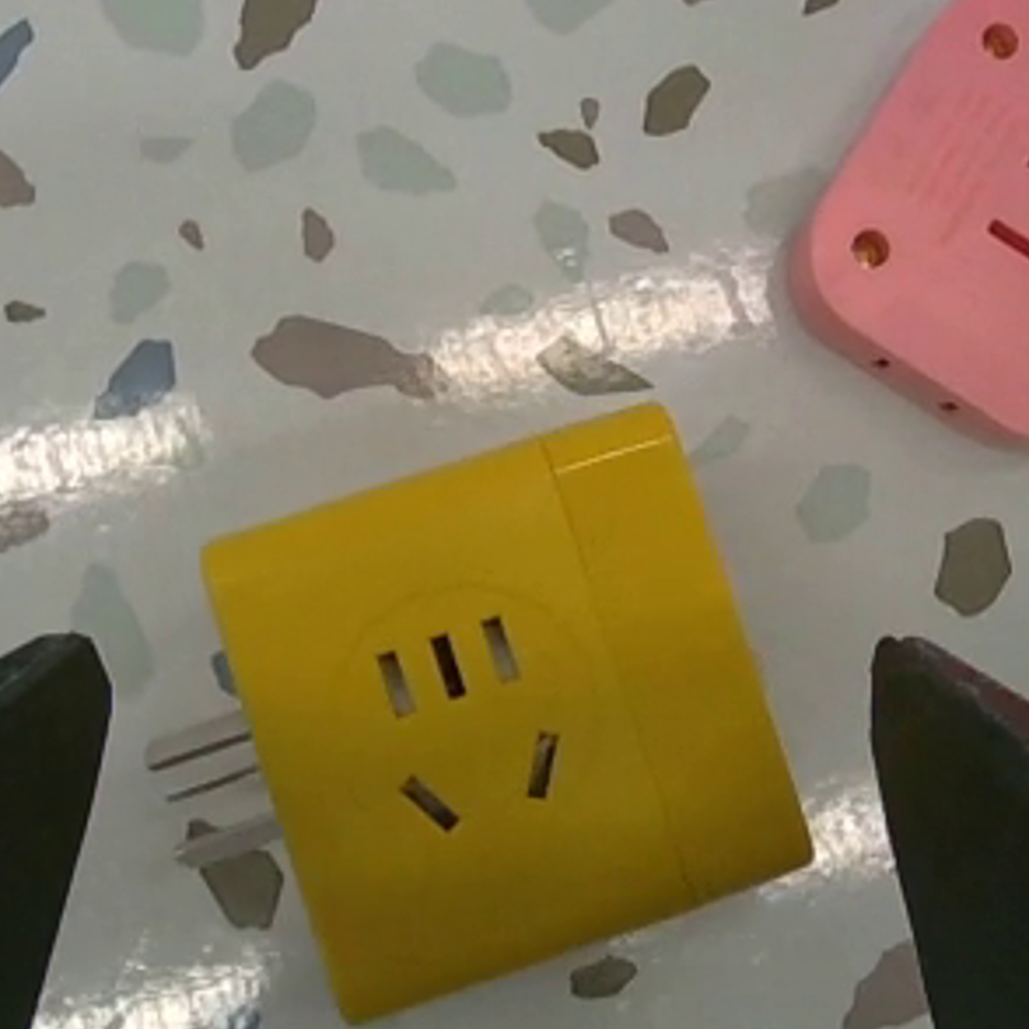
Toward the yellow adapter at pixel (505, 722), the pink adapter at pixel (1023, 208) must move in the image in this vertical direction: down.
With respect to the yellow adapter at pixel (505, 722), the pink adapter at pixel (1023, 208) is positioned to the right in the frame.
